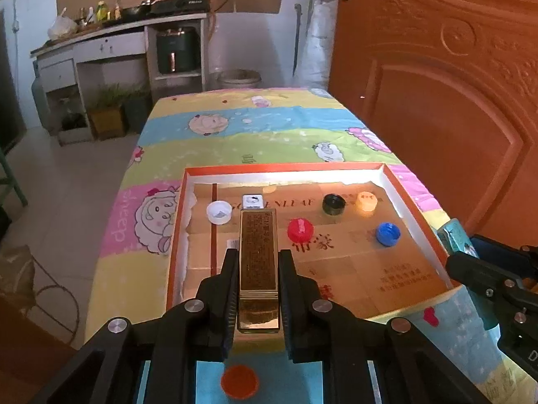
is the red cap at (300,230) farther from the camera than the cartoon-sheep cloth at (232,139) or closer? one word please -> closer
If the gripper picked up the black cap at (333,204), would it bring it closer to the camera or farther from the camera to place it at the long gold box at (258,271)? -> closer
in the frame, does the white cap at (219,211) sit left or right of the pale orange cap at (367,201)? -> left
